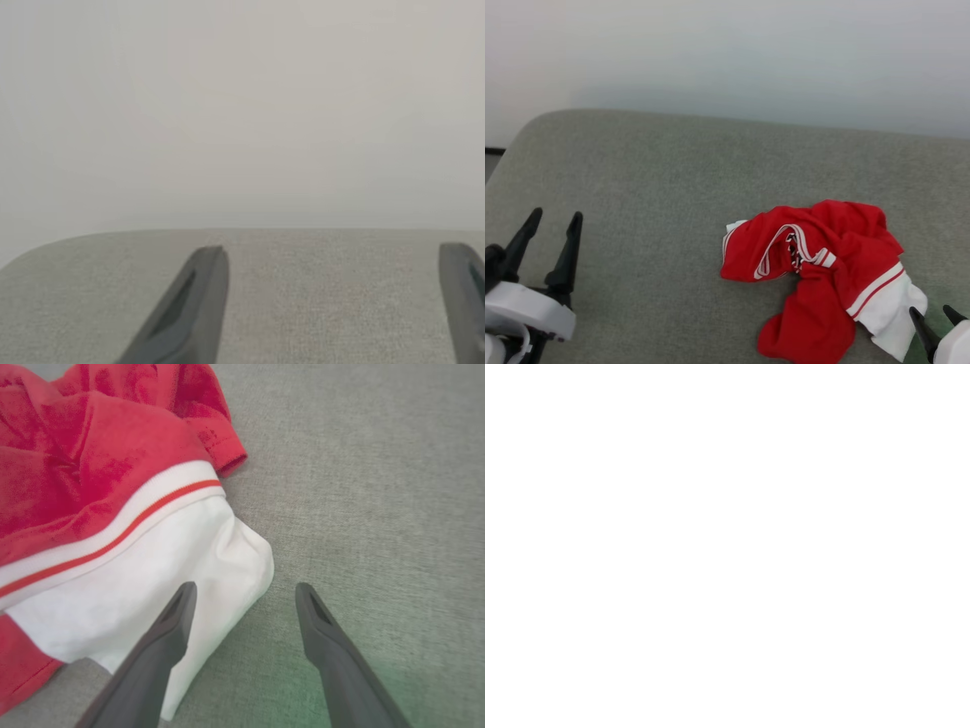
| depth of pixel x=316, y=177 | 24.2 inches |
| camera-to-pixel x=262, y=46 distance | 21.4 inches |
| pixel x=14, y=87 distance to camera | 23.4 inches |
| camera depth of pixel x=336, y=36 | 20.8 inches |
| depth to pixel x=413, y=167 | 23.4 inches |
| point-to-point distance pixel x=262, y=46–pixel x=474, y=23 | 8.6 inches |
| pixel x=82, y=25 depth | 21.7 inches |
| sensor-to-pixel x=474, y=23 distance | 19.9 inches |
